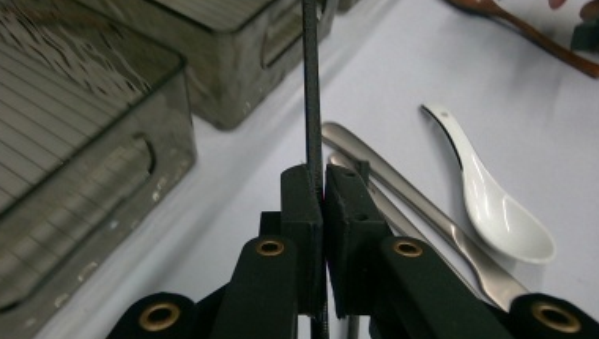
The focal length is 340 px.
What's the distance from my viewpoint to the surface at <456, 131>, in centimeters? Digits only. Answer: 24.2
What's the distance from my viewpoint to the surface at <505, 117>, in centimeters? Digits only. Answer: 28.0
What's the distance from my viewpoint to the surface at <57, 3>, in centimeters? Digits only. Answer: 17.1
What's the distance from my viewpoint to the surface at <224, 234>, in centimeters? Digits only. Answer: 18.8
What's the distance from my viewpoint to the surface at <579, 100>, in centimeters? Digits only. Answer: 30.7
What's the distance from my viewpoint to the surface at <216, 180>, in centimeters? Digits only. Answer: 20.7
